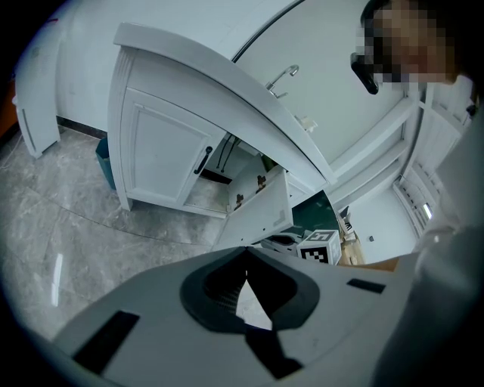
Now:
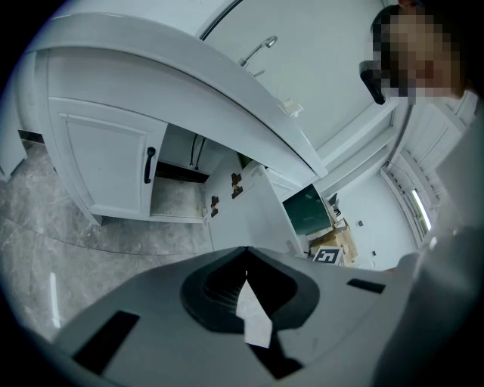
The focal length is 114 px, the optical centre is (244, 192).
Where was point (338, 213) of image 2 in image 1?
[349, 227]
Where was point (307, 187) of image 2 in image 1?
[318, 193]
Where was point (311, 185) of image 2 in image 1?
[323, 192]
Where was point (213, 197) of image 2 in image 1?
[238, 195]
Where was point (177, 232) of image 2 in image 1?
[200, 225]
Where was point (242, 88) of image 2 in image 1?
[279, 117]
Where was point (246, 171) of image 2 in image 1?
[270, 174]
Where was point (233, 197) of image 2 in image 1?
[257, 194]
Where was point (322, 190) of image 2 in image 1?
[334, 201]
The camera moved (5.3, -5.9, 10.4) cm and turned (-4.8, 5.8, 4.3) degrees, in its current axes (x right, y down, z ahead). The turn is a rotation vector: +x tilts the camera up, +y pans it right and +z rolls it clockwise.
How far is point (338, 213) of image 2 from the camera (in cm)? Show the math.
Same point in image 1: (349, 227)
Lens distortion: too large to triangulate
Depth ≈ 266.6 cm
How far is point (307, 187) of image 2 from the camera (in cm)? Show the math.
Same point in image 1: (318, 193)
Lens distortion: too large to triangulate
Depth ≈ 72.9 cm
